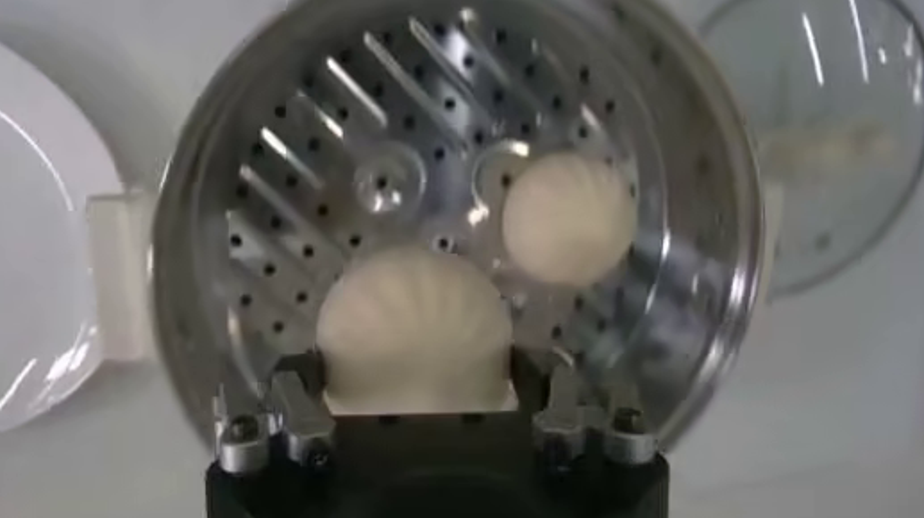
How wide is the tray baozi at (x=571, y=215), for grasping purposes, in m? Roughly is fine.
0.07 metres
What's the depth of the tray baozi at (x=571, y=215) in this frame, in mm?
311 millimetres
